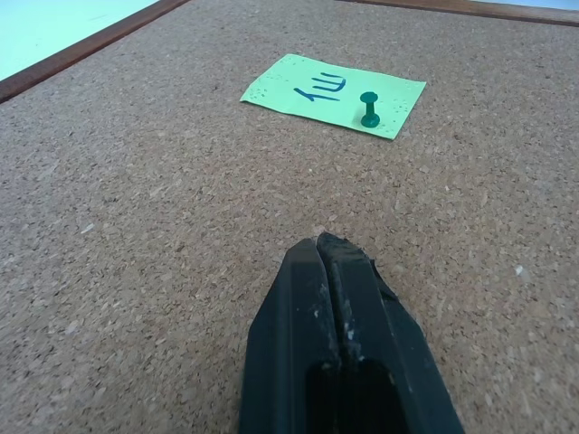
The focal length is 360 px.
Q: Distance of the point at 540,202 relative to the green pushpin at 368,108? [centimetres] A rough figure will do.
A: 7 centimetres
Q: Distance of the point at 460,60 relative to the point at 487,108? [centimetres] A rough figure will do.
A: 5 centimetres
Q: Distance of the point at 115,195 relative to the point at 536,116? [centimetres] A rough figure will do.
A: 17 centimetres
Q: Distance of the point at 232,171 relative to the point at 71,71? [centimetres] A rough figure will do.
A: 14 centimetres
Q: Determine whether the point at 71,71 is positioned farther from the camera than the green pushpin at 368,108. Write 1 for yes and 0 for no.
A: 1
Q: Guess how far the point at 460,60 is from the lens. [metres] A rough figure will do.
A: 0.18 metres
